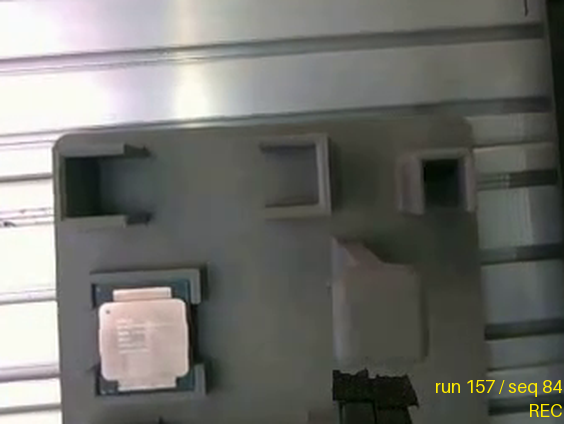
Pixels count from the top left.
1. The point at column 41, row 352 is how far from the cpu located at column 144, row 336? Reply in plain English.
roughly 0.063 metres
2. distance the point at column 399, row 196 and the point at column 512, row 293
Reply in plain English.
About 0.081 metres apart.
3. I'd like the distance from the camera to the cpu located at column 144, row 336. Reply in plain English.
Its depth is about 0.339 metres.
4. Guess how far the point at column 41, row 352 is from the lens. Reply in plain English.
I'd say 0.362 metres.
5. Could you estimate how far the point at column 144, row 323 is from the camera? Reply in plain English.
Depth: 0.339 metres.
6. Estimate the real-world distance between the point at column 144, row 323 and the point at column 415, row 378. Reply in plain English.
~0.141 metres
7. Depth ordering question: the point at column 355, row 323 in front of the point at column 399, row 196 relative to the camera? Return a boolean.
true
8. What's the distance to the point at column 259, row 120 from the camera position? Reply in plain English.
Looks like 0.354 metres.
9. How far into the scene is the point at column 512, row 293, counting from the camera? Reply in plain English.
0.353 metres, roughly.
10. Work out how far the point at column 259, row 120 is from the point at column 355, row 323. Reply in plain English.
Approximately 0.170 metres.
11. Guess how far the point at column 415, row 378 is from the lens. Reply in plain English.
0.350 metres from the camera.
